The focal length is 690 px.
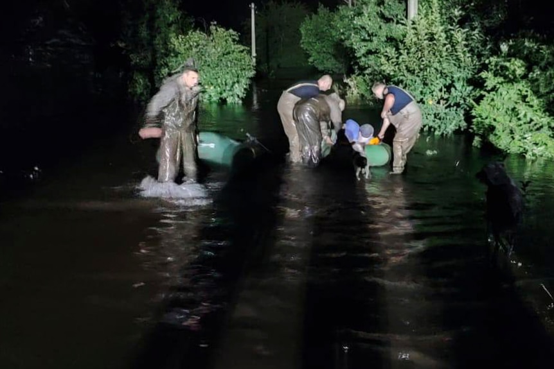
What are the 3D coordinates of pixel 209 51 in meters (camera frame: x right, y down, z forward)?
(-2.33, -4.60, 23.88)

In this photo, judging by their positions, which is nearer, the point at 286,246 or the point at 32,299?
the point at 32,299

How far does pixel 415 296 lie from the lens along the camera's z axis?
6.31 meters

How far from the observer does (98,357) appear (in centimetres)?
517

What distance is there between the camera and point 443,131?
15891 mm

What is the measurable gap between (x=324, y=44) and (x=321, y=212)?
31.3 meters

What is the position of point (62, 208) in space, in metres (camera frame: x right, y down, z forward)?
(-2.95, 0.33, 9.52)

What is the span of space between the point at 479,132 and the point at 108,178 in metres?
7.50

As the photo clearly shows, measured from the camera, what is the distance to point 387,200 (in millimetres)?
9875

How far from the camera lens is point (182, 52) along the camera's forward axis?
2445 centimetres

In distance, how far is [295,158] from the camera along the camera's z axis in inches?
514

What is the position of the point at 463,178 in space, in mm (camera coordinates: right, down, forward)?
(3056, -106, 11406)

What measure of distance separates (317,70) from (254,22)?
6.27m

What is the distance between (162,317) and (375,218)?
12.6ft

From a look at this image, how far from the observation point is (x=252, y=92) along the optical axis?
96.8 feet

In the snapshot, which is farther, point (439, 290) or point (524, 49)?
point (524, 49)

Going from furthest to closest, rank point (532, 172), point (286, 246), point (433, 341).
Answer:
point (532, 172) > point (286, 246) > point (433, 341)

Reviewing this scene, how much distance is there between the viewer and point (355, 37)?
19.2 meters

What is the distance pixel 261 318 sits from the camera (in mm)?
5844

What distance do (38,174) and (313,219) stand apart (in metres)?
5.55

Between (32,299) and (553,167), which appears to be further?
(553,167)

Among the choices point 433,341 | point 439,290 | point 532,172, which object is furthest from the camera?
point 532,172

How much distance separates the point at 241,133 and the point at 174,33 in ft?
33.4
